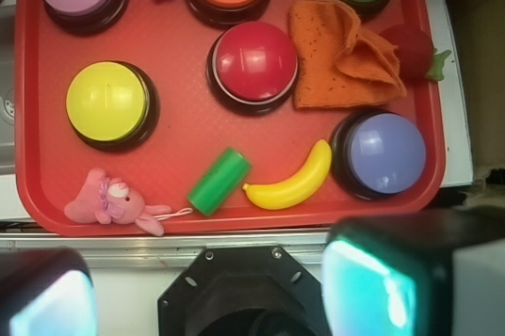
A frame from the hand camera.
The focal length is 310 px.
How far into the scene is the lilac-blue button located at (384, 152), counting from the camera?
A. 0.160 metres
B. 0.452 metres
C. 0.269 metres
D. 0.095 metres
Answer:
C
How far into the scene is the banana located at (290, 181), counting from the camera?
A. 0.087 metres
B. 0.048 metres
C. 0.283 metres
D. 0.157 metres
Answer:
C
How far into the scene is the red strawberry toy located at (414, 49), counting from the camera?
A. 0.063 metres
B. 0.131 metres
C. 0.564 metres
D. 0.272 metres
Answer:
D
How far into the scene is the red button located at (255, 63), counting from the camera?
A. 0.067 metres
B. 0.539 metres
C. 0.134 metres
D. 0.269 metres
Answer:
D
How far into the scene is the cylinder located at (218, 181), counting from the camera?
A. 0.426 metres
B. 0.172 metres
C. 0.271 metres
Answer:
C
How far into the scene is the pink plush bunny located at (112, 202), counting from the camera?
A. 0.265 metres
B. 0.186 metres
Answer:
A
